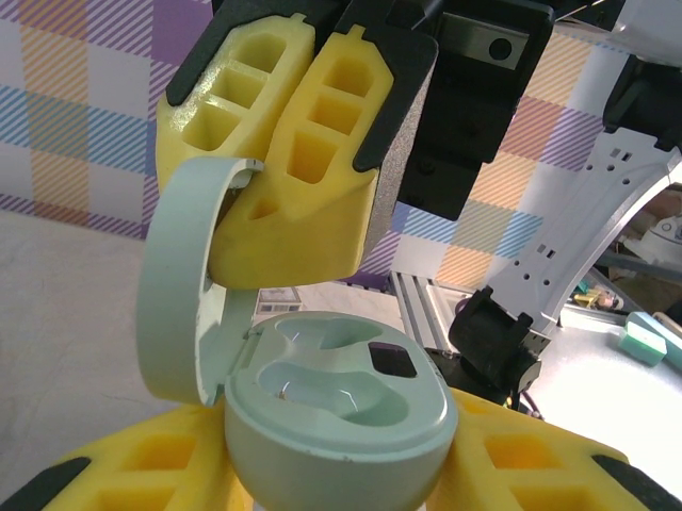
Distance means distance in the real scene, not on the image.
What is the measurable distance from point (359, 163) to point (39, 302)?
1.690 ft

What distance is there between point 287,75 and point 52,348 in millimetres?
442

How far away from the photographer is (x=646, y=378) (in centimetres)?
65.7

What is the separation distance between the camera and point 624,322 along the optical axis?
0.81 m

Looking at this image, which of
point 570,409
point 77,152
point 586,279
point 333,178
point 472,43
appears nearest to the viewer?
point 333,178

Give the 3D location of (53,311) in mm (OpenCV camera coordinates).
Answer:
(-312, 61, 460)

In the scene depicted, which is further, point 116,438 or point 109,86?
point 109,86

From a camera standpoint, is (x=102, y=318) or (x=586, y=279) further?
(x=586, y=279)

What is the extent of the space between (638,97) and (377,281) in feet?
1.59

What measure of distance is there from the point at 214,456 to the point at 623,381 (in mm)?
746

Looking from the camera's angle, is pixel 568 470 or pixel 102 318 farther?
pixel 102 318

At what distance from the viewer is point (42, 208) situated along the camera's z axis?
69.4 cm

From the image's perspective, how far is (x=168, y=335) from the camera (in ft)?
0.21

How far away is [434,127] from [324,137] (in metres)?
0.06

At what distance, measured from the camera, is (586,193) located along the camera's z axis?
378mm

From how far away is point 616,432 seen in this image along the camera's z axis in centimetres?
52.4

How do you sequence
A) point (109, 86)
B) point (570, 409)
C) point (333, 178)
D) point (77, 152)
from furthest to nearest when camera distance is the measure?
point (77, 152), point (109, 86), point (570, 409), point (333, 178)

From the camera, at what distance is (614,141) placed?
1.218ft

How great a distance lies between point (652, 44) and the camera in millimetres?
269

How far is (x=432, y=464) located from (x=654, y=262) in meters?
1.44

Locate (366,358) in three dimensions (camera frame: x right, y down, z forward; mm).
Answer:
(6, 21, 87)

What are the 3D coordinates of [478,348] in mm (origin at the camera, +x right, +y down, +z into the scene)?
(140, 90, 407)

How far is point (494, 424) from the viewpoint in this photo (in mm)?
79
